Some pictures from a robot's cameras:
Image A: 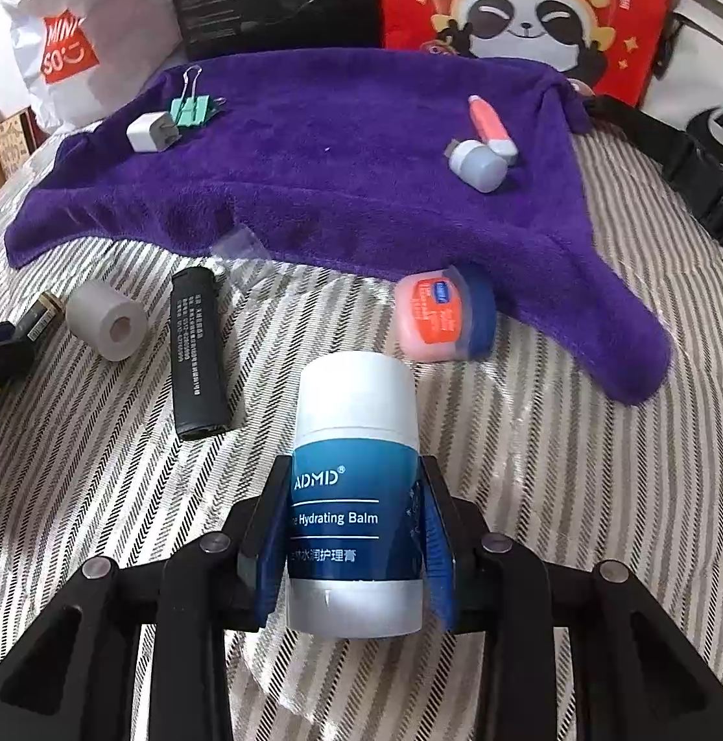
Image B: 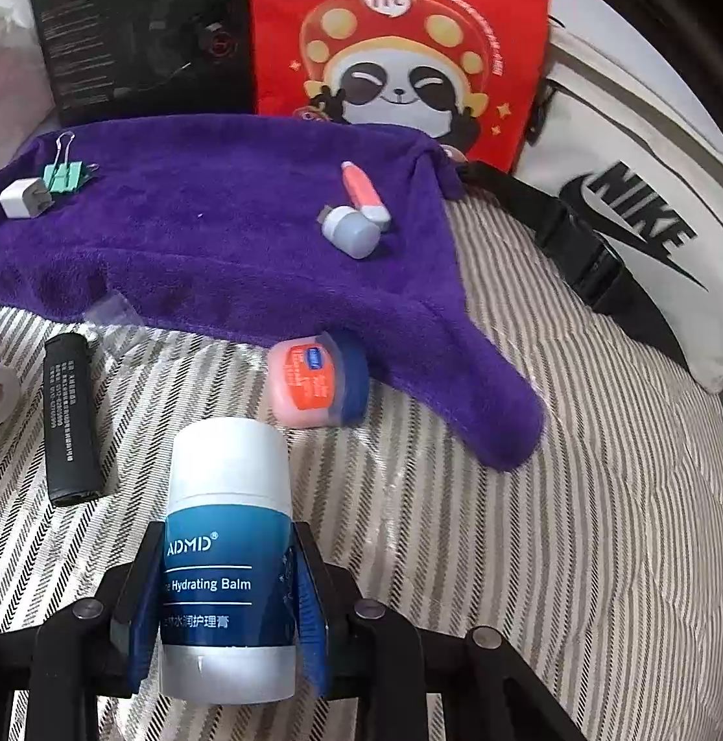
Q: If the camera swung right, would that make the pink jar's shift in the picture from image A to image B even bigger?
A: yes
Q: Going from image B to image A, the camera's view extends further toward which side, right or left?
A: left
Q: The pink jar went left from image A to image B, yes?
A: yes
